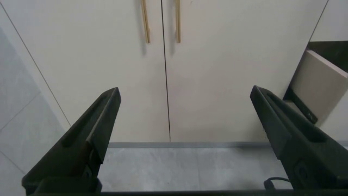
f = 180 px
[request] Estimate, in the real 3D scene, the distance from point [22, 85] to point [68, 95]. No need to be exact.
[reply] 124 mm
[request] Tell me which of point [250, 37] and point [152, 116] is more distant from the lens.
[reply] point [152, 116]
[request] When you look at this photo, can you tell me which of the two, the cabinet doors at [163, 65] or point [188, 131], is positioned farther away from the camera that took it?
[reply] point [188, 131]
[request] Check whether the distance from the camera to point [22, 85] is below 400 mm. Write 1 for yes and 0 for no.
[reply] 0
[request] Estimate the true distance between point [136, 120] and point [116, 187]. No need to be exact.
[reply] 298 mm
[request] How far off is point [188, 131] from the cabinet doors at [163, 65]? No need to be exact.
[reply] 311 mm
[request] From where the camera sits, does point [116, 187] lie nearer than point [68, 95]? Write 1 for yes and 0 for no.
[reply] 0
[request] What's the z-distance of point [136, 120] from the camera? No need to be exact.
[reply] 686 mm
